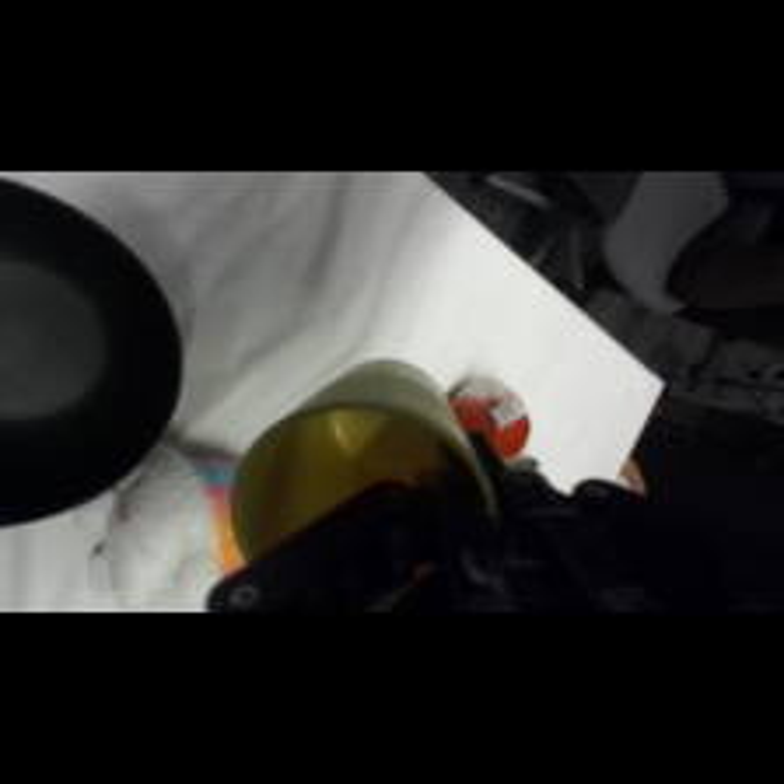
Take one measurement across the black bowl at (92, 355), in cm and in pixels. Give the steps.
Actual size ≈ 14.7 cm
Edge pixels: (90, 218), (90, 498)
Apparent size = 498 − 218 = 280 px
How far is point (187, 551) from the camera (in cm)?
27.5
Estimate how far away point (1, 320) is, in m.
0.24
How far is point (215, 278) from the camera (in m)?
0.30
